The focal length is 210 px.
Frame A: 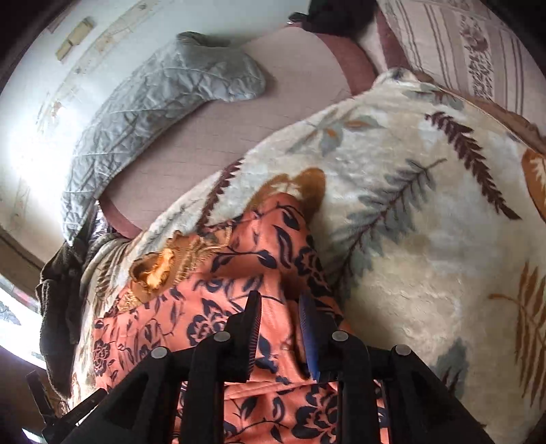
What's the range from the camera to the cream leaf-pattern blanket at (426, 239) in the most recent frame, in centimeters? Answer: roughly 14.6cm
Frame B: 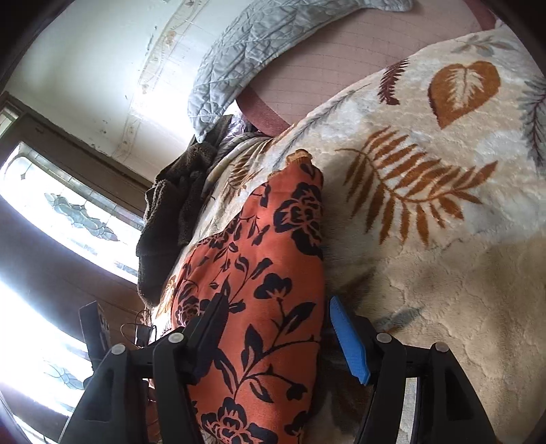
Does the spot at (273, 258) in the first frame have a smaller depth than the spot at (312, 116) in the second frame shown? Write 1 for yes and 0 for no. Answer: 1
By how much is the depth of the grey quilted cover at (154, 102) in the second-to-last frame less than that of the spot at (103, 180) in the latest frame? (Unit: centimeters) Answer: 61.1cm
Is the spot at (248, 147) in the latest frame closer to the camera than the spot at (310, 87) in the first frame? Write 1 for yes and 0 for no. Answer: 0
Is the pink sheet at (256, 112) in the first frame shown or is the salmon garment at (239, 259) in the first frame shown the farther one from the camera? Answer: the pink sheet
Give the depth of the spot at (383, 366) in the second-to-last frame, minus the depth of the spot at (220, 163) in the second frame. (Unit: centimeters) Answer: -49.0cm
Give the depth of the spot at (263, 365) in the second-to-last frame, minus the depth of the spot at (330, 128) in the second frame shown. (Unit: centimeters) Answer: -14.9cm
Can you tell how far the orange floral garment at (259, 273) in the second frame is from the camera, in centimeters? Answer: roughly 16.6cm
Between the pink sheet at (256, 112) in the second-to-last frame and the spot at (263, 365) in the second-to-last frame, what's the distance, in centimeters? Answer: roughly 40.8cm
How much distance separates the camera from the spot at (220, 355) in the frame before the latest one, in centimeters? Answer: roughly 6.7cm
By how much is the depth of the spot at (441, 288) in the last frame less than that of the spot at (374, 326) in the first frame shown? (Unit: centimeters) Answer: 3.8cm
